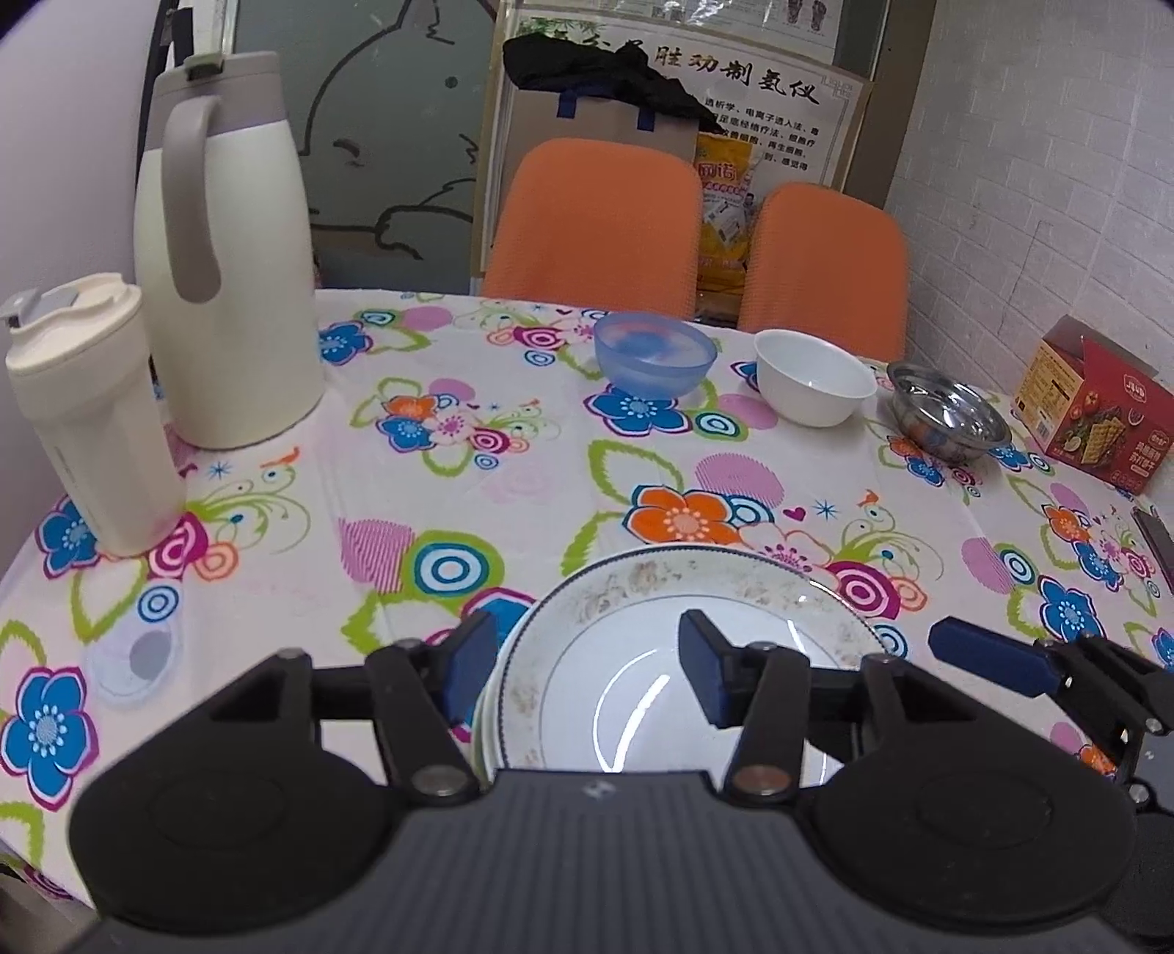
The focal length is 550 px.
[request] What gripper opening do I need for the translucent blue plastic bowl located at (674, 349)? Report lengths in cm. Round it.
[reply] Best guess: 9 centimeters.
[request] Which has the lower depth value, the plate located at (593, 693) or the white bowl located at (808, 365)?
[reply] The plate is nearer the lens.
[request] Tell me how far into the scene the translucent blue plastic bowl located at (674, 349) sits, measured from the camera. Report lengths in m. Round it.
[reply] It's 0.45 meters away.
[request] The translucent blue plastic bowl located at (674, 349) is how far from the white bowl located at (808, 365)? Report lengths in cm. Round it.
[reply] It comes to 13 centimeters.
